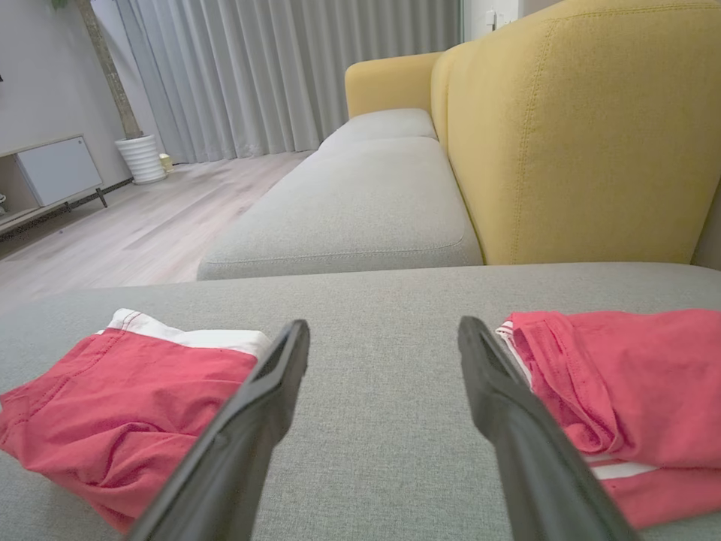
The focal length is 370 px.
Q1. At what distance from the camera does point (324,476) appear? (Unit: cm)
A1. 24.1 cm, roughly.

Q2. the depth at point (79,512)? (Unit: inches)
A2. Approximately 9.7 in.

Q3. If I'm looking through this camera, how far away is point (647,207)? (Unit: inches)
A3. Maybe 20.1 in.

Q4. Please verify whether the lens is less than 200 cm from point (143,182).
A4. No

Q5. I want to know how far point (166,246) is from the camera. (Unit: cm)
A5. Depth: 185.4 cm.

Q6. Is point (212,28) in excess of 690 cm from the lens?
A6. No

